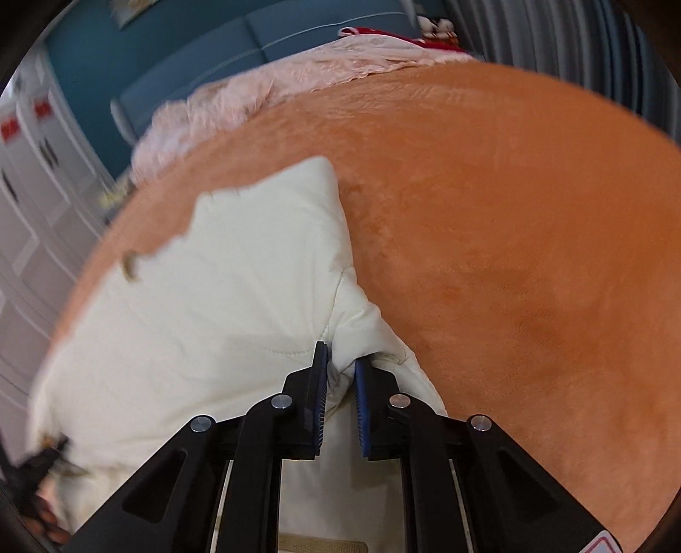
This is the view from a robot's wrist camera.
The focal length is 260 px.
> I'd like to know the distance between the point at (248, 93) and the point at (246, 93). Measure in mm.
10 millimetres
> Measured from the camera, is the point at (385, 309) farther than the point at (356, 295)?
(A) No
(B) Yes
(B) Yes
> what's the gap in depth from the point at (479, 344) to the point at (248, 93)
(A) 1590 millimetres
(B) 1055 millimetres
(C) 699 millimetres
(C) 699 millimetres
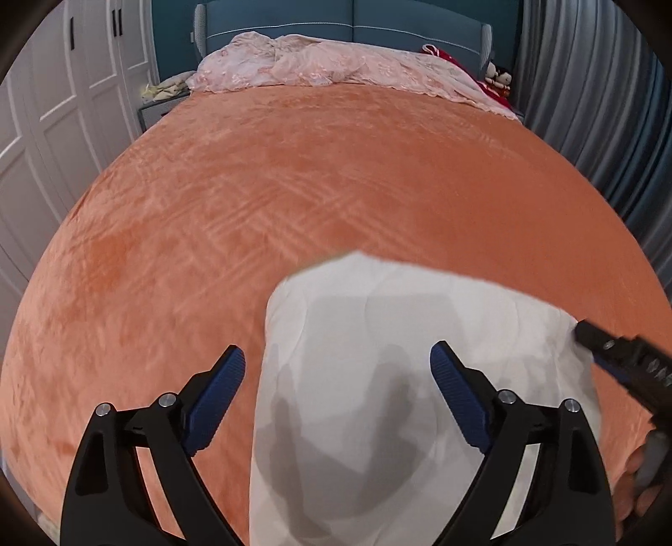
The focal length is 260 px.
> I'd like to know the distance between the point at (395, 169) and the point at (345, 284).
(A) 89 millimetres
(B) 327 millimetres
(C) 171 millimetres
(B) 327 millimetres
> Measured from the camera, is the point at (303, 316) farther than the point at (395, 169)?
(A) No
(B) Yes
(A) No
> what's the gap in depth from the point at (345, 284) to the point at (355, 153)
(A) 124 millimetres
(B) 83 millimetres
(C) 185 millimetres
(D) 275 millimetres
(D) 275 millimetres
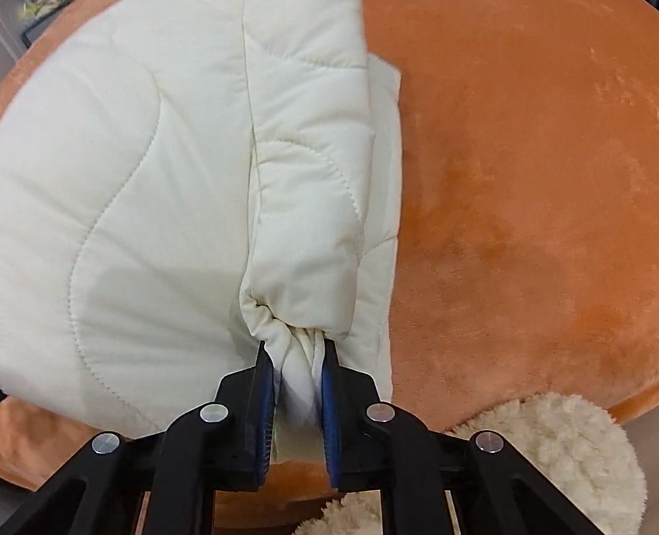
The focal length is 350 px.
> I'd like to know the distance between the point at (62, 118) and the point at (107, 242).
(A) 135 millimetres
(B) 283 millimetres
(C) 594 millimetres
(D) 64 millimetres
(D) 64 millimetres
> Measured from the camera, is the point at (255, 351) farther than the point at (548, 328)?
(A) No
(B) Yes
(A) No
